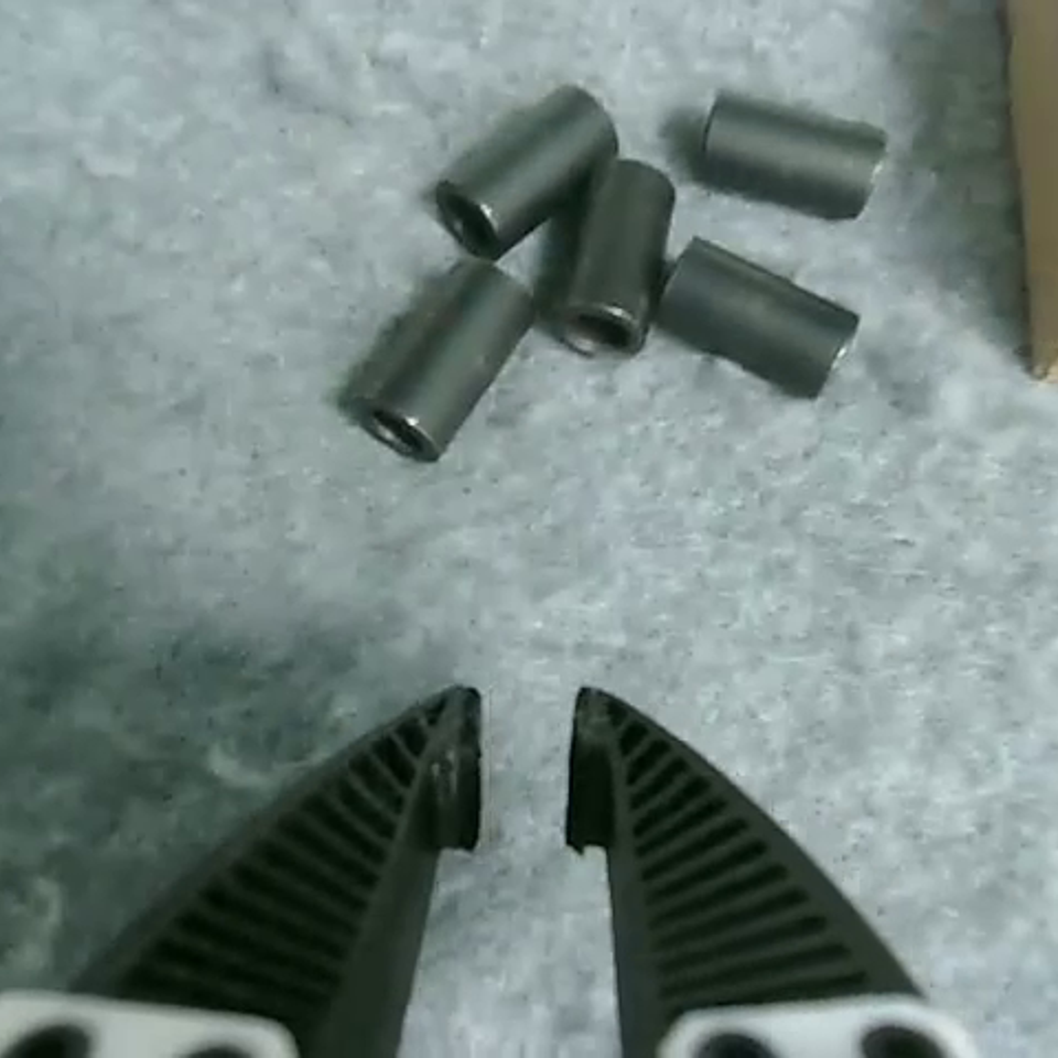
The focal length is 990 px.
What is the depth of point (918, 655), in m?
0.170
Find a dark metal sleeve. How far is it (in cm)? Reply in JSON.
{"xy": [512, 181], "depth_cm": 18.3}
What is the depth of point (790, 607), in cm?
17.1
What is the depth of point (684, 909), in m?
0.090
